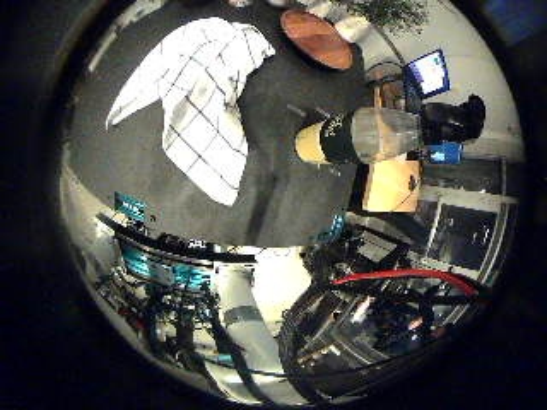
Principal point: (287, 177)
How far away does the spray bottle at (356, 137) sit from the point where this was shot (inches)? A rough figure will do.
6 in

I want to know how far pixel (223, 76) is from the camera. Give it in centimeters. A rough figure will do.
17 cm

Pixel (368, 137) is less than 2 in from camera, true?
no

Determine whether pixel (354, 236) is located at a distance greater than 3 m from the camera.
no

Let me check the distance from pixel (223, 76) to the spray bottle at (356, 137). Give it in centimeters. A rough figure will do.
23 cm

